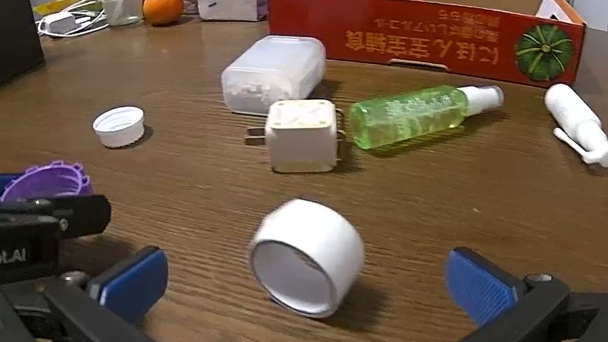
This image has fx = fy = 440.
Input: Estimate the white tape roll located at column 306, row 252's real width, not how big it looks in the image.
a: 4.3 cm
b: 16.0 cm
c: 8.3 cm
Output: a
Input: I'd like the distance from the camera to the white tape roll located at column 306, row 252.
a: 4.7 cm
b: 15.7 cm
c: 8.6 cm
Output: b
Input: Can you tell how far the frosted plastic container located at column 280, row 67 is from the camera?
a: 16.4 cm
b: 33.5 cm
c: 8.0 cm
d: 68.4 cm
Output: b
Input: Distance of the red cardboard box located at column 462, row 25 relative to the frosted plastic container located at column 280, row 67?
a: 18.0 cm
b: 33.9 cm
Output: a
